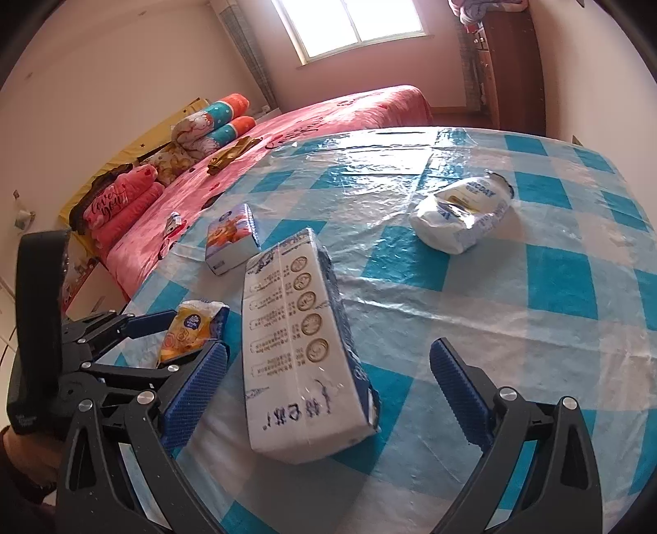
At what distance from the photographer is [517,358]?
0.329 feet

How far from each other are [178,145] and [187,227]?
1624 mm

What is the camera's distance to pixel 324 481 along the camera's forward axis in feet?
0.305

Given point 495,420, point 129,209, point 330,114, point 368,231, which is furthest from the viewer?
point 129,209

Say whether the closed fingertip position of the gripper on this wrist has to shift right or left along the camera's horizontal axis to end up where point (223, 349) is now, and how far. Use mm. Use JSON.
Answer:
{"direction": "left", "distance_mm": 52}

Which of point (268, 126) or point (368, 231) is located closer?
point (368, 231)

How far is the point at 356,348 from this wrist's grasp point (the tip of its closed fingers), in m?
0.018

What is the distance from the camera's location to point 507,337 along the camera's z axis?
0.360 ft

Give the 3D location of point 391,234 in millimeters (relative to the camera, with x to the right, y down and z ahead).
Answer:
(47, -29, 192)

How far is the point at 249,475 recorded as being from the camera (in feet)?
0.333

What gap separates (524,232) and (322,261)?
0.152 metres

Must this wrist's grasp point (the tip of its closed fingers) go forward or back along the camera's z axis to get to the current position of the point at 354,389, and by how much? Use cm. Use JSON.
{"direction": "back", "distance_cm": 4.0}

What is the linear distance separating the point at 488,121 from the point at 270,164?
86.22 inches

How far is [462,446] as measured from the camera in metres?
0.084

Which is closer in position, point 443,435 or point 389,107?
point 443,435

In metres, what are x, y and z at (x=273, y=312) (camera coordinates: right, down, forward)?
(-0.031, 0.021, 0.132)

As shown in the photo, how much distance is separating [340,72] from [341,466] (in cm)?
297.4

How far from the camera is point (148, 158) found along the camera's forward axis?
5.104 feet

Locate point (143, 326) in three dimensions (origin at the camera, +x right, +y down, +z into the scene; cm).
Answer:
(-16.1, 4.7, 17.1)

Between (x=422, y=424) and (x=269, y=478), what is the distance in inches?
3.36

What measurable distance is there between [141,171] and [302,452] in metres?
1.991

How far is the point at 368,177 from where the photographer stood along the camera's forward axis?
0.863 ft

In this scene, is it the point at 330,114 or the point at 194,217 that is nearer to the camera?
the point at 194,217

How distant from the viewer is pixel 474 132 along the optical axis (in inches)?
10.70

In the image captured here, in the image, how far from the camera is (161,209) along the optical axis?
1169 mm

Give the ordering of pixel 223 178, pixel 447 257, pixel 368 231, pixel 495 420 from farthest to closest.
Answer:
1. pixel 223 178
2. pixel 368 231
3. pixel 447 257
4. pixel 495 420

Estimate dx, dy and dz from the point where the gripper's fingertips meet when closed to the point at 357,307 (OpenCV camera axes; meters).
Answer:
(0.016, -0.014, 0.028)
